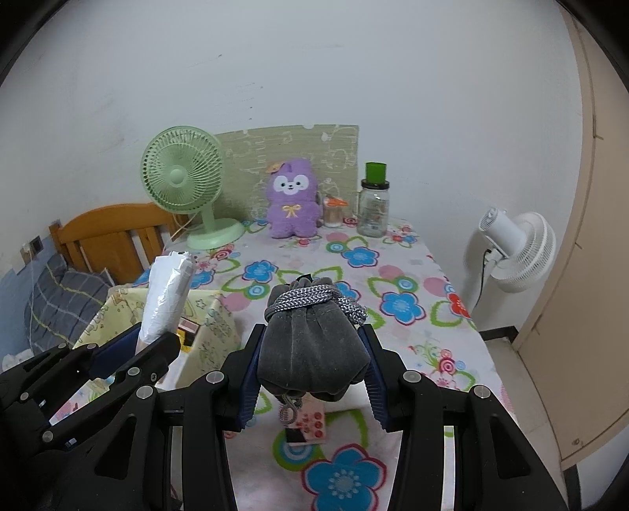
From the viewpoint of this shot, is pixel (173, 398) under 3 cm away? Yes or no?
no
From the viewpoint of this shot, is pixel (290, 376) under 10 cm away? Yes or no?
yes
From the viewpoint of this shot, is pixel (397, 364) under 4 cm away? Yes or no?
no
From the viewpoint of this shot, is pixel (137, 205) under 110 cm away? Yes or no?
yes
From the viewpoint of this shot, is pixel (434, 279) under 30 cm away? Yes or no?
no
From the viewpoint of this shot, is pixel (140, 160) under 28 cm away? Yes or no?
no
